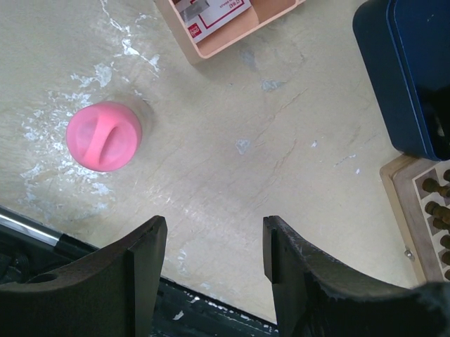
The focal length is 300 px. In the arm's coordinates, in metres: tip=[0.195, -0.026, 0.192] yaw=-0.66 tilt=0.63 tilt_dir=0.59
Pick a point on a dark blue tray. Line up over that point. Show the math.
Dark blue tray: at (421, 38)
Spot straight below the gripper: (187, 154)
Error right in the picture ~ 0.266 m
Error up in the picture ~ 0.127 m
Picture right, in the arm's axes = (cos(yaw), sin(yaw)) = (cos(-0.66), sin(-0.66)) = (0.790, -0.613)
Picture up, in the arm's axes = (-sin(yaw), cos(yaw)) = (0.613, 0.790)
Move = error right * picture right + error up * picture up = 0.266 * (0.790, -0.613) + 0.127 * (0.613, 0.790) = (0.288, -0.063) m
New position = tip + move = (0.195, -0.026) + (0.288, -0.063) = (0.483, -0.089) m
Distance to move = sqrt(0.288**2 + (-0.063)**2) = 0.295 m
Already lined up (within 0.02 m)? 0.295 >= 0.02, so no
